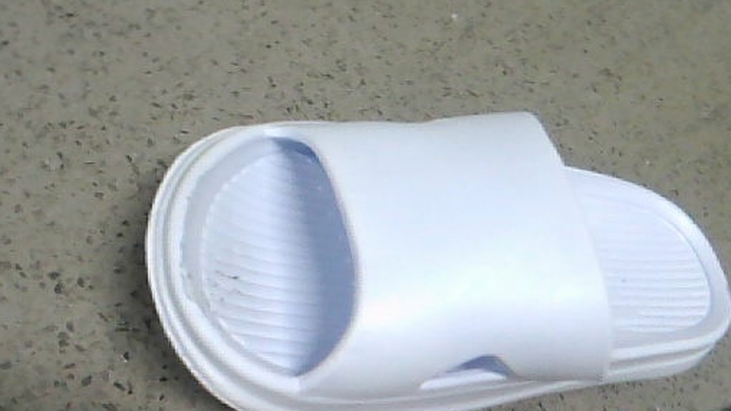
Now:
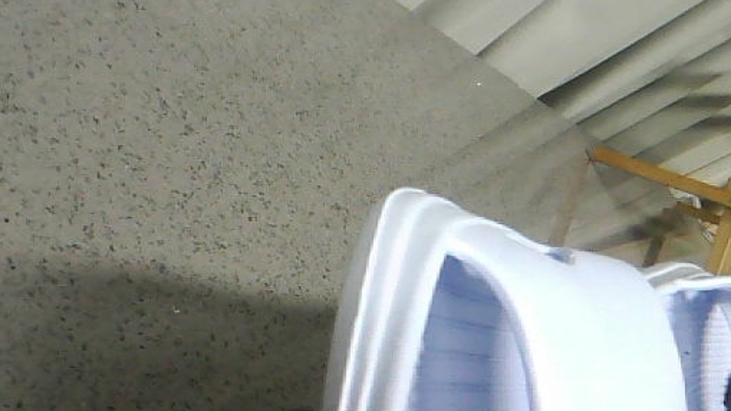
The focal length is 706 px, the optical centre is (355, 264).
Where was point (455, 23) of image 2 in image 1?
out of view
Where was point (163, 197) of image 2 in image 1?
[416, 45]
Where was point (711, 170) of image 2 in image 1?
out of view
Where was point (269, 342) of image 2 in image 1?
hidden
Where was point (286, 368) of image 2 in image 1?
hidden
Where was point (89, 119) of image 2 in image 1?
out of view
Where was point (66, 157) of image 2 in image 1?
[325, 1]
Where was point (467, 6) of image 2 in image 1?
out of view
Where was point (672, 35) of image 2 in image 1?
out of view
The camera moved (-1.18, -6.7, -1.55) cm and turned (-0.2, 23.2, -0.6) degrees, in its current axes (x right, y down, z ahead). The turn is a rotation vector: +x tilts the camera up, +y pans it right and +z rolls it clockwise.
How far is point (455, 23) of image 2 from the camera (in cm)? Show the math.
Match in image 1: out of view, so can't triangulate
Estimated depth ≈ 70.1 cm
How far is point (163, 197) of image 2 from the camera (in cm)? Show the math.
Match in image 1: (416, 45)
Lens distortion: small
Without the rotation = (416, 45) rotated by (0.2, -23.2, 0.6) degrees = (124, 31)
Disparity in y = 31 - 197 = -166 px
Pixels from centre = 31 - 264 = -233 px
Depth = (focal length × move down - pixels from centre × move ahead) / disparity = (706 × (-6.7) - (-233) × (-1.55)) / (-166) = (-4730.2 - 361.15) / (-166) = -5091.35 / (-166) = 30.7 cm
